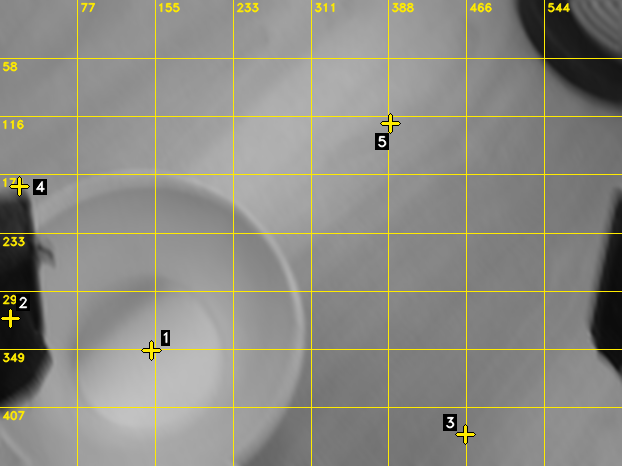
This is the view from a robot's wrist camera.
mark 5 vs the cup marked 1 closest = cup marked 1
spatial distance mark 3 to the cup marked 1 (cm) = 12.0
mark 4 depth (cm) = 23.6
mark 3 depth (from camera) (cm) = 24.8
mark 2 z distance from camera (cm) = 8.2
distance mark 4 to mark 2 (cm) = 17.2
